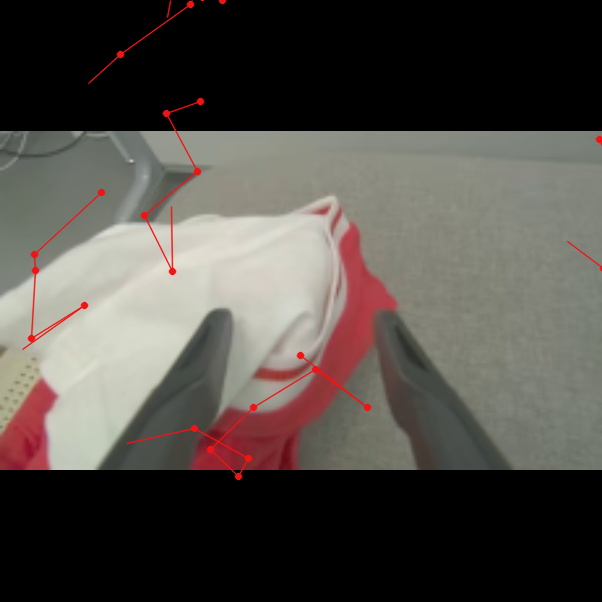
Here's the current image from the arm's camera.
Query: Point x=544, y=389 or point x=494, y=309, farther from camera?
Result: I'd go with point x=494, y=309.
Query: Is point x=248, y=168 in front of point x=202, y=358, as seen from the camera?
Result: No
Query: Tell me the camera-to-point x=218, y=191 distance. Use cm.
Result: Approximately 29.5 centimeters.
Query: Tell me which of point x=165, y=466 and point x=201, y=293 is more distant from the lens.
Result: The farther one is point x=201, y=293.
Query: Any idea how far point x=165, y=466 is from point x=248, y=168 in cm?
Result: Just about 28.2 centimeters.
